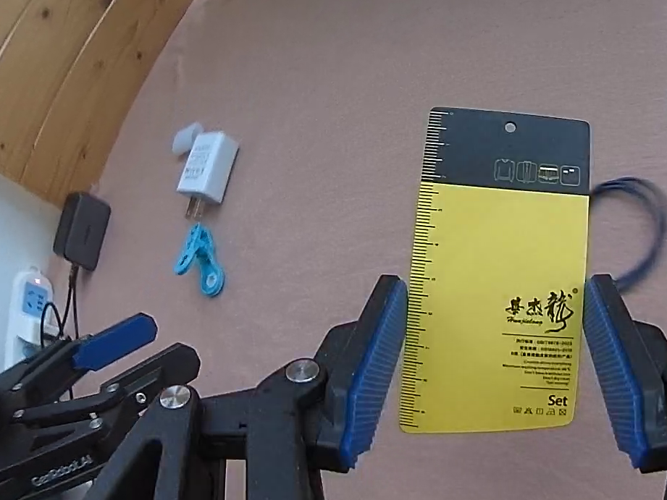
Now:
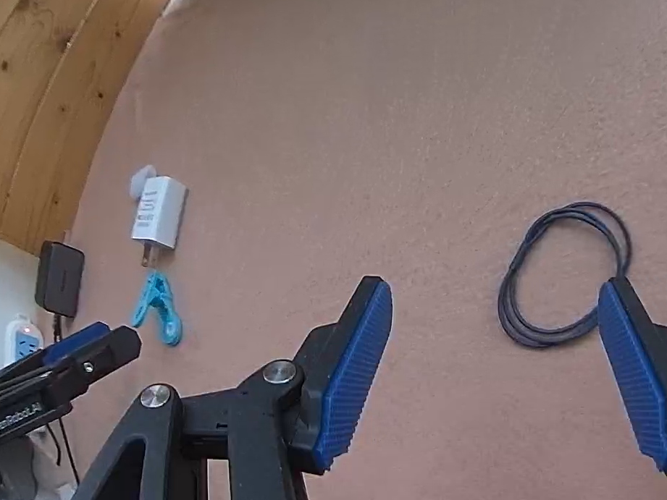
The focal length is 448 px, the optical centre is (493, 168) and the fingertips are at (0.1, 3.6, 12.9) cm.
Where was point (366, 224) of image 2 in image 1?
[418, 190]
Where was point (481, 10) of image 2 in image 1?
[539, 10]
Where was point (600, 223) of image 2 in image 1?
[645, 196]
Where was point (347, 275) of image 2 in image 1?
[399, 235]
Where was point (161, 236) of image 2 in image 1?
[211, 190]
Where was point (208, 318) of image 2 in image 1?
[251, 271]
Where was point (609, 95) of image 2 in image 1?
[652, 93]
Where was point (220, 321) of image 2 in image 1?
[263, 275]
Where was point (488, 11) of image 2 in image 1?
[545, 12]
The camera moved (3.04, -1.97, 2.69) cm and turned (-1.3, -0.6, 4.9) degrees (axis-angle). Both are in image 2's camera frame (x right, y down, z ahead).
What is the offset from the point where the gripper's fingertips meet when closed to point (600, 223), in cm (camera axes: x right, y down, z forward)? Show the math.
In image 1: (645, 196)
Lens distortion: too large to triangulate
Depth by eye ~ 17.3 cm
Right of the camera = (x - centre x) * depth / focal length = (600 - 493) * 17.3 / 448 = 4.1 cm
Down from the camera = (y - centre y) * depth / focal length = (223 - 168) * 17.3 / 448 = 2.1 cm
From the fingertips = (right, down, depth) - fingertips = (4.1, 2.1, 17.3) - (0.1, 3.6, 12.9) = (4.0, -1.5, 4.4) cm
Between the fingers? no
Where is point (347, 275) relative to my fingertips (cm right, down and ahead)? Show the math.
In image 1: (399, 235)
Lens distortion: too large to triangulate
Depth by eye ~ 19.8 cm
Right of the camera ~ -6.8 cm
Down from the camera ~ 5.0 cm
From the fingertips = (right, down, depth) - fingertips = (-6.8, 5.0, 19.8) - (0.1, 3.6, 12.9) = (-6.9, 1.4, 6.9) cm
Between the fingers? no
